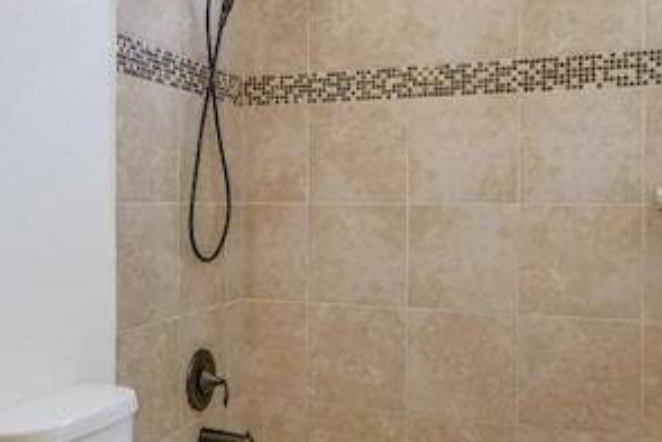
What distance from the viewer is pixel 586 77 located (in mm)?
2304

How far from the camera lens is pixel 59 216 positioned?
5.42 feet

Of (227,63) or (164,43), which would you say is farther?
(227,63)

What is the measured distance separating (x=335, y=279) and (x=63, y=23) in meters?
1.27

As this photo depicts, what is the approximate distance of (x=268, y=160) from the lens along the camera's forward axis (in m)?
2.59

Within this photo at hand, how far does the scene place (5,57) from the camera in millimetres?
1479

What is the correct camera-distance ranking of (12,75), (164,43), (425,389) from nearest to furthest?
(12,75), (164,43), (425,389)

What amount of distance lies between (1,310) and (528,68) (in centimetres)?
167

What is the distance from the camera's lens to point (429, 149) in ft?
8.00

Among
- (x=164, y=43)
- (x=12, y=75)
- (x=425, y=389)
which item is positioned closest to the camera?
(x=12, y=75)

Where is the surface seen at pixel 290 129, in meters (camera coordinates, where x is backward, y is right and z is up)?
(-2.56, -0.15, 0.32)

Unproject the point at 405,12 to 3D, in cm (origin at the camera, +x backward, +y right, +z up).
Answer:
(-245, 23, 68)

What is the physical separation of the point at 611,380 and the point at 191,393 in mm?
1248

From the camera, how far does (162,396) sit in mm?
2084

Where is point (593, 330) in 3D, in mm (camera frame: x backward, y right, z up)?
(-2333, 769, -325)

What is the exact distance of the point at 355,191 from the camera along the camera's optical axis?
2.51 meters

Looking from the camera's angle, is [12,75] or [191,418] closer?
[12,75]

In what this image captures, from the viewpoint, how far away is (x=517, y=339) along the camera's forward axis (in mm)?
2391

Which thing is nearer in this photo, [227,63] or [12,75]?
[12,75]

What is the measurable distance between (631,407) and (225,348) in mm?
1246

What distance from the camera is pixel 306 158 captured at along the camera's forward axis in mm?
2553

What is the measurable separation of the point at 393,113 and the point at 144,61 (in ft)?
2.81

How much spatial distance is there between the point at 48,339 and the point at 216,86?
43.4 inches
